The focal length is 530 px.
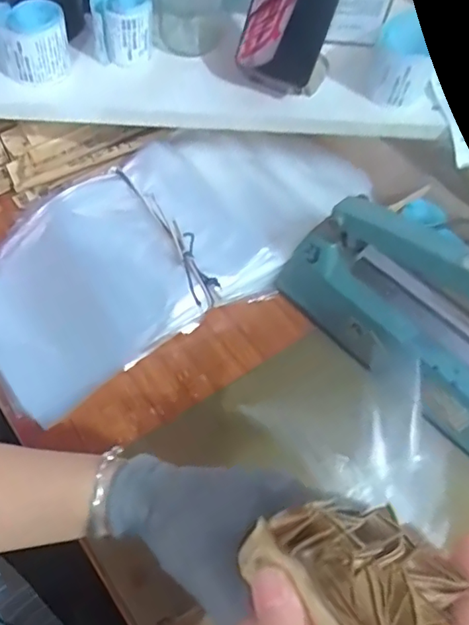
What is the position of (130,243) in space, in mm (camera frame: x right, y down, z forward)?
(-109, -68, 546)

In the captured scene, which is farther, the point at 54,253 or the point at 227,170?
the point at 227,170

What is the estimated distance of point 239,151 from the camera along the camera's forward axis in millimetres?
649

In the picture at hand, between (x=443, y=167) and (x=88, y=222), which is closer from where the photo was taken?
(x=88, y=222)

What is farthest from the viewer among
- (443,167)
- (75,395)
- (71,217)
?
(443,167)

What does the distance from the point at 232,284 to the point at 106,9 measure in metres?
0.297

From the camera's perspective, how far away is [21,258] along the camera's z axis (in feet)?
1.797

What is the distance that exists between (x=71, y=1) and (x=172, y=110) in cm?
16.9

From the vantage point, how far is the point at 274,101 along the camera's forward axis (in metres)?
0.592

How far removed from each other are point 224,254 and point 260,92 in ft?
0.563

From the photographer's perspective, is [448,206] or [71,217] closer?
[71,217]

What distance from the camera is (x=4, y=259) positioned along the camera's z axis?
557 millimetres

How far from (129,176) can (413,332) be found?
0.338m

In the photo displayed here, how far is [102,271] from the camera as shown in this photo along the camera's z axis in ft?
1.742

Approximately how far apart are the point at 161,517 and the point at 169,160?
0.439 metres

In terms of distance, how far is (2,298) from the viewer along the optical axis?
1.759 ft

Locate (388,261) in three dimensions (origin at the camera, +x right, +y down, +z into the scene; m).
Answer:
(0.141, -0.043, 0.528)

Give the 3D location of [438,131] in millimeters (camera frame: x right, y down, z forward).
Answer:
(202, -178, 599)

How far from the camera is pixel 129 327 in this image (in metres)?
0.512

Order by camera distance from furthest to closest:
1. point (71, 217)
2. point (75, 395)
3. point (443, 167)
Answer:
point (443, 167) > point (71, 217) > point (75, 395)

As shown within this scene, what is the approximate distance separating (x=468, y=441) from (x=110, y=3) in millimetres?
547

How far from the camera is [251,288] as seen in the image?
0.573 m

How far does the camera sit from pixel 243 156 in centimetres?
64.9
